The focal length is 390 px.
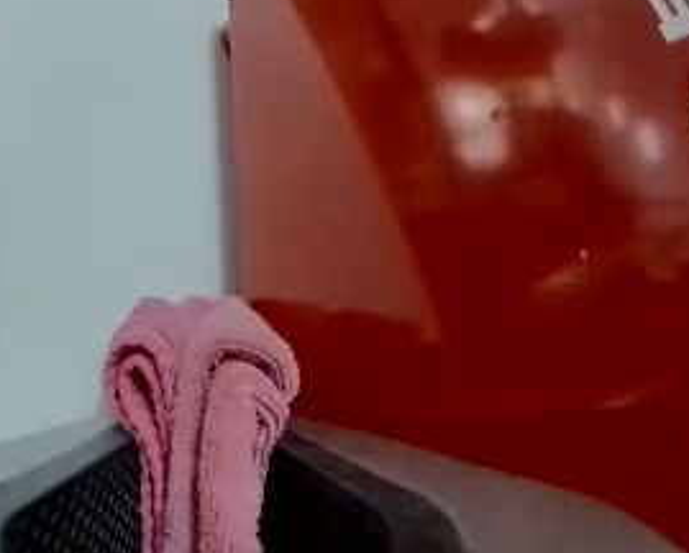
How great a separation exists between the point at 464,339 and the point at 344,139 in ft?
0.205

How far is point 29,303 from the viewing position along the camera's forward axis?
8.9cm

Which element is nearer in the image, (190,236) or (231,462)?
(231,462)

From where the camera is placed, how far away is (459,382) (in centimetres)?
9.0

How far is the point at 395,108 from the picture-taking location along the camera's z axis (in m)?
0.101

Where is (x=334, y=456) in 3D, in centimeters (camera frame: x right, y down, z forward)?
(-0.1, 3.9, 8.4)

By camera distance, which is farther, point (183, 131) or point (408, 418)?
point (183, 131)

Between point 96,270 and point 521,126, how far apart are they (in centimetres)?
12.5

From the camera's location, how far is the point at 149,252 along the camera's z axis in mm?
123

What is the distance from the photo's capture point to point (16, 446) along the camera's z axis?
0.266ft

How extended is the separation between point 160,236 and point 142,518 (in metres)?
0.091

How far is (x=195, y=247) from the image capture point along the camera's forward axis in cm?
13.8

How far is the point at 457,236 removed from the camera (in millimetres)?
92

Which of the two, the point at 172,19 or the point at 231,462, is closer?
the point at 231,462

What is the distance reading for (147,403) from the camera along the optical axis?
0.282ft

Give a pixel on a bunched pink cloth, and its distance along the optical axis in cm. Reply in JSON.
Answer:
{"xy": [198, 433], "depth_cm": 8.0}

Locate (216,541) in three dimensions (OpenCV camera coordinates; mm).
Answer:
(-23, 57, 73)

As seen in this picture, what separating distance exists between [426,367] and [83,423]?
3.88 inches
